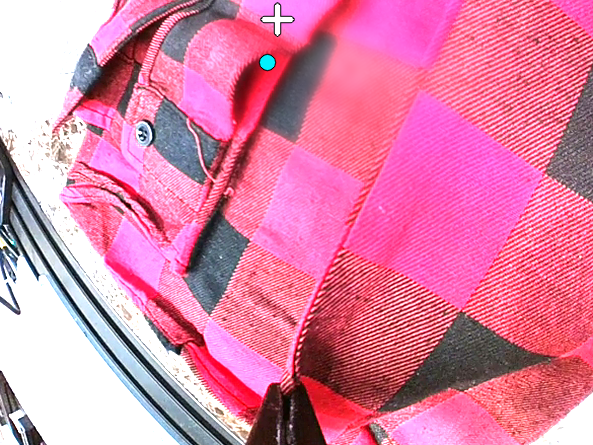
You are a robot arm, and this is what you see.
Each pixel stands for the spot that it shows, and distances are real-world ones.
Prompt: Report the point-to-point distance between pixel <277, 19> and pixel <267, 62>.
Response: Pixel <277, 19> and pixel <267, 62> are 16 millimetres apart.

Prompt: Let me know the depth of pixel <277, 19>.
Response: The distance from the camera to pixel <277, 19> is 105 millimetres.

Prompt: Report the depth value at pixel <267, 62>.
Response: The depth at pixel <267, 62> is 110 millimetres.

